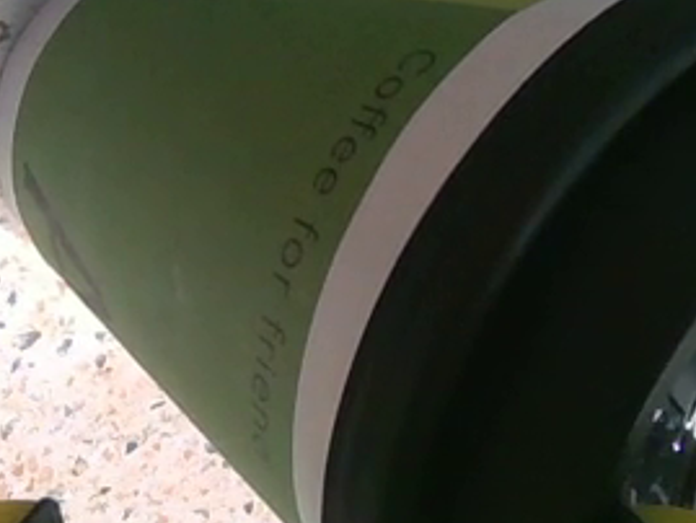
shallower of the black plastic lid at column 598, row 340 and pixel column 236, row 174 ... the black plastic lid at column 598, row 340
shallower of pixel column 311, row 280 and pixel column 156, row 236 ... pixel column 311, row 280
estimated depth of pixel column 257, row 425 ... 10.3 centimetres
